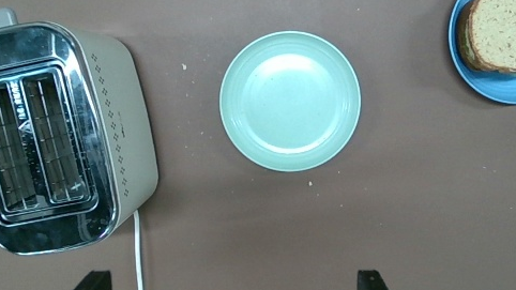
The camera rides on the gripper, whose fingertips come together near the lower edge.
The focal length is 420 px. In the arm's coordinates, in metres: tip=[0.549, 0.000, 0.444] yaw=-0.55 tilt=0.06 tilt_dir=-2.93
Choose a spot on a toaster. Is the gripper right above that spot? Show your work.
Toaster: at (50, 111)
Going straight down, the gripper lands at: (270, 124)
Offset right in the image ≈ -0.244 m
Offset up in the image ≈ 0.039 m
Image right, in the arm's axes = (cos(yaw), sin(yaw)) = (cos(-0.55), sin(-0.55)) = (0.853, -0.523)
Image up, in the arm's axes = (-sin(yaw), cos(yaw)) = (0.523, 0.853)
Move = offset right × image right + offset up × image up = -0.244 × (0.853, -0.523) + 0.039 × (0.523, 0.853) = (-0.188, 0.161) m
Target = tip + move = (0.549, 0.000) + (-0.188, 0.161) = (0.361, 0.161) m
Length of the move = √((-0.188)² + 0.161²) = 0.248 m
Lined up (within 0.02 m)? 0.248 ≥ 0.02, so no
